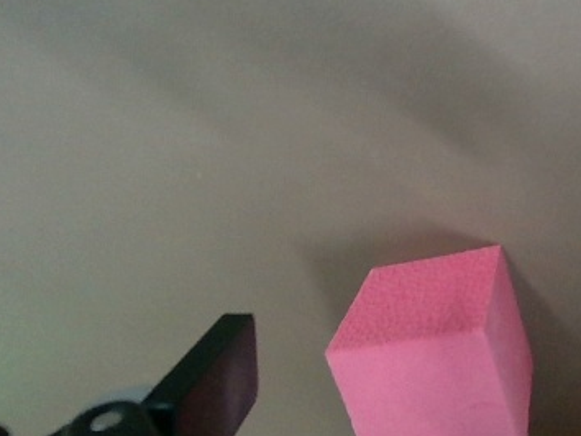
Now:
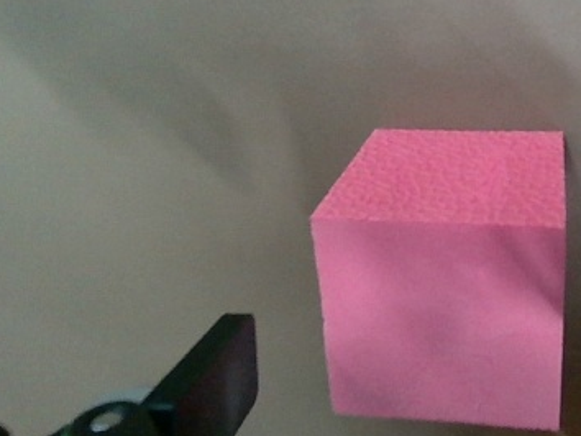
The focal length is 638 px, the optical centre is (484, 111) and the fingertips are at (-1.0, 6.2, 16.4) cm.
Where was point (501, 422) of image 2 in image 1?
out of view
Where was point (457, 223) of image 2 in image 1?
[417, 340]
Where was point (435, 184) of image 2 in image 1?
[406, 310]
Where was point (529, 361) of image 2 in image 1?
[489, 424]
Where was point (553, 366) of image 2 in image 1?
[506, 424]
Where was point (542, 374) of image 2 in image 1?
[500, 432]
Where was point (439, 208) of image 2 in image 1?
[406, 330]
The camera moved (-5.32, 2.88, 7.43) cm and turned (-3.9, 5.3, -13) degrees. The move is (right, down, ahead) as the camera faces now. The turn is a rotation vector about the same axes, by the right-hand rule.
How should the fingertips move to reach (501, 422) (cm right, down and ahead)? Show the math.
In image 1: out of view, so can't triangulate
Depth by eye ≈ 16.2 cm
Right of the camera = (x - centre x) · depth / focal length = (501 - 484) · 16.2 / 638 = 0.4 cm
Down from the camera = (y - centre y) · depth / focal length = (422 - 111) · 16.2 / 638 = 7.9 cm
From the fingertips = (right, down, depth) - fingertips = (0.4, 7.9, 16.2) - (-1.0, 6.2, 16.4) = (1.4, 1.7, -0.2) cm
Between the fingers? maybe
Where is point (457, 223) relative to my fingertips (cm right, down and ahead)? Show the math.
In image 1: (417, 340)
Lens distortion: small
Without the rotation = (417, 340) rotated by (3.9, -5.3, 13) degrees = (314, 269)
Disparity in x = 314 - 457 = -143 px
Pixels from centre = 314 - 484 = -170 px
Depth = (focal length · move right - pixels from centre · move ahead) / disparity = (638 · (-5.32) - (-170) · 7.43) / (-143) = (-3394.16 - (-1263.1)) / (-143) = -2131.06 / (-143) = 14.9 cm
Right of the camera = (x - centre x) · depth / focal length = (457 - 484) · 14.9 / 638 = -0.6 cm
Down from the camera = (y - centre y) · depth / focal length = (223 - 111) · 14.9 / 638 = 2.6 cm
From the fingertips = (right, down, depth) - fingertips = (-0.6, 2.6, 14.9) - (-1.0, 6.2, 16.4) = (0.4, -3.6, -1.5) cm
Between the fingers? no
